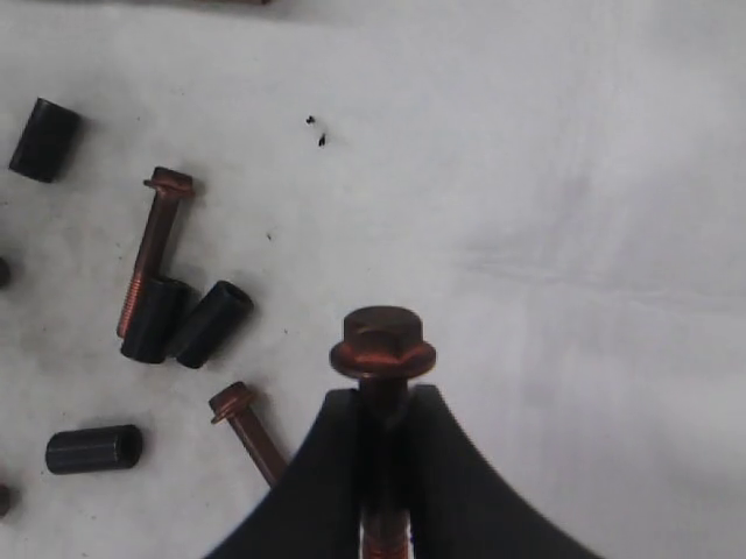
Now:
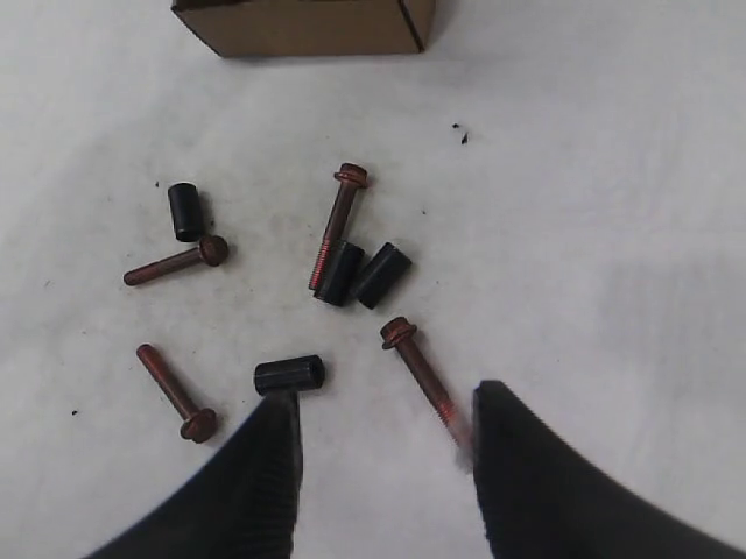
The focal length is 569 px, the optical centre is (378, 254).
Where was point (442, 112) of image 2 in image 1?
[294, 97]
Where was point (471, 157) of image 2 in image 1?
[331, 166]
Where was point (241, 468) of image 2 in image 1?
on the gripper
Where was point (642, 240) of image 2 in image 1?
[532, 293]
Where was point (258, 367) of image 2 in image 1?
[53, 438]
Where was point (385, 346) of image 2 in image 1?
[215, 421]
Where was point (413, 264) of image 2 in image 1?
[255, 307]
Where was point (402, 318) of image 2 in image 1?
[239, 383]
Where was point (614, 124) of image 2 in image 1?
[509, 136]
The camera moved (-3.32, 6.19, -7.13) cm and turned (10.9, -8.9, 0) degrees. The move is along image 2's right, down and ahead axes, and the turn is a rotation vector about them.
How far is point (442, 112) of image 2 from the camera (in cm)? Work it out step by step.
Match in image 1: (294, 97)
Lens distortion: small
Corrected for the turn = (294, 97) rotated by (-10.9, 8.9, 0) degrees = (385, 210)
Shift in y = 210 − 112 = 98 px
Pixels from centre = 210 − 254 = -44 px
Depth = (focal length × move down − pixels from centre × move ahead) / shift = (569 × 6.19 − (-44) × (-7.13)) / 98 = (3522.11 − 313.72) / 98 = 3208.39 / 98 = 32.7 cm
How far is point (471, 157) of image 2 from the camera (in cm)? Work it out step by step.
Match in image 1: (331, 166)
Lens distortion: small
Corrected for the turn = (331, 166) rotated by (-10.9, 8.9, 0) degrees = (420, 275)
Shift in y = 275 − 157 = 118 px
Pixels from centre = 275 − 254 = 21 px
Depth = (focal length × move down − pixels from centre × move ahead) / shift = (569 × 6.19 − 21 × (-7.13)) / 118 = (3522.11 − (-149.73)) / 118 = 3671.84 / 118 = 31.1 cm
